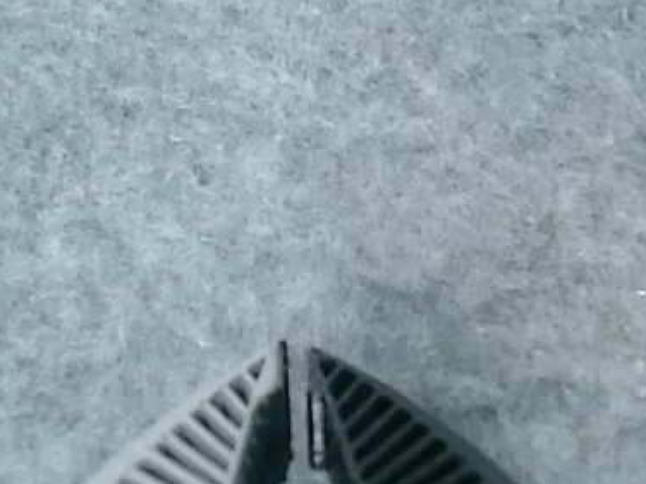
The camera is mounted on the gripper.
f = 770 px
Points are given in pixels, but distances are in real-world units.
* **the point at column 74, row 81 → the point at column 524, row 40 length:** 13.5cm
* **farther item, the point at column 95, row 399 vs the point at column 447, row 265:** the point at column 447, row 265
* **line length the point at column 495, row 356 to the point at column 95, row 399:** 9.2cm
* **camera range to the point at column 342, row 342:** 17.9cm
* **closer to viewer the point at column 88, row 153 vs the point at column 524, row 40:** the point at column 88, row 153
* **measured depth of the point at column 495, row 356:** 18.5cm
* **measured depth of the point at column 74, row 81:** 20.3cm
